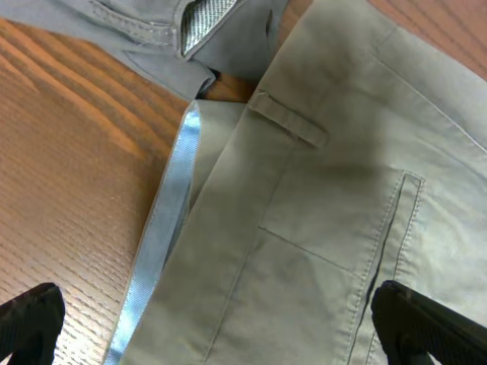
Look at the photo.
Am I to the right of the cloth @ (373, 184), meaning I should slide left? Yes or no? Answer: No
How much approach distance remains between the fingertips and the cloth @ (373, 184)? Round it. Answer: 11 centimetres
